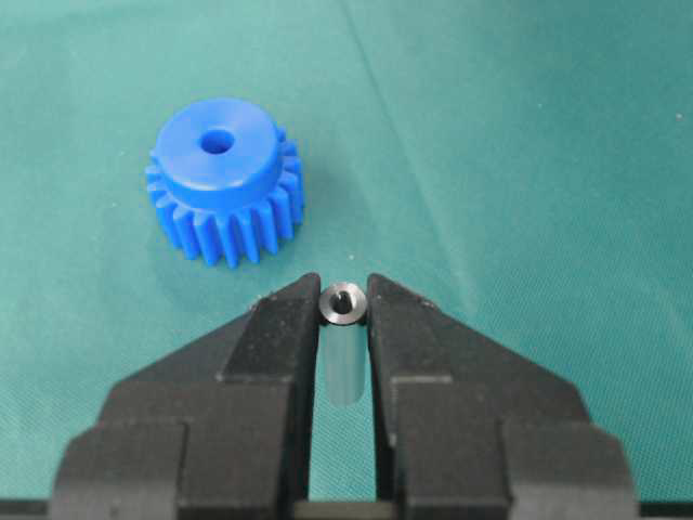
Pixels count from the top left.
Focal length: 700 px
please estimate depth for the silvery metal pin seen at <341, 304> about 151 mm
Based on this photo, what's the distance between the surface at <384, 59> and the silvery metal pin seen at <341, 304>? about 248 mm
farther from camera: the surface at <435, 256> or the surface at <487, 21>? the surface at <487, 21>
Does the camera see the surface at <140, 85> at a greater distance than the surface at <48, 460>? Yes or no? yes
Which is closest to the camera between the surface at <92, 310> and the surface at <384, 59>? the surface at <92, 310>
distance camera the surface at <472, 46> about 372 mm
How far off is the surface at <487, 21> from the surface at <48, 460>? about 304 mm
